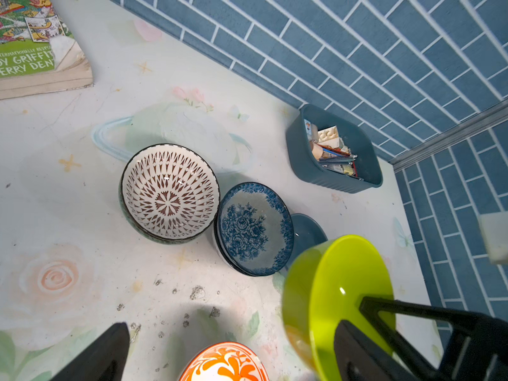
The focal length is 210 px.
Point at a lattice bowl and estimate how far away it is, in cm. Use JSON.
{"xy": [168, 189], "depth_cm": 29.6}
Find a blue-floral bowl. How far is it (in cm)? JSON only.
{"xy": [255, 221], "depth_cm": 33.9}
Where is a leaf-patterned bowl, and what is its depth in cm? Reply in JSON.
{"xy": [227, 361], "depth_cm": 25.7}
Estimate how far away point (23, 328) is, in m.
0.209
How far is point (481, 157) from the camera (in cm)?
57.3
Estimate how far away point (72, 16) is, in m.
0.349
